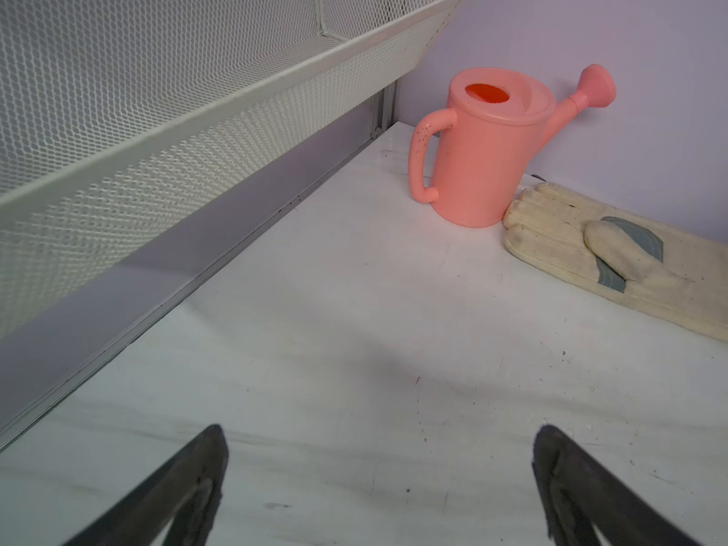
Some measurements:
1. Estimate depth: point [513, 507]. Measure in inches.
7.5 in
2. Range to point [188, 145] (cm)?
10.9 cm
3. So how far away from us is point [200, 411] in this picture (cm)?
22.8 cm
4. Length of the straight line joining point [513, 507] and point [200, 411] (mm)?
219 mm
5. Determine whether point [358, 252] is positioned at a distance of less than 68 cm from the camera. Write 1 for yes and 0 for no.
1
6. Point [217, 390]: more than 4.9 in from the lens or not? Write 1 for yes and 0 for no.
1
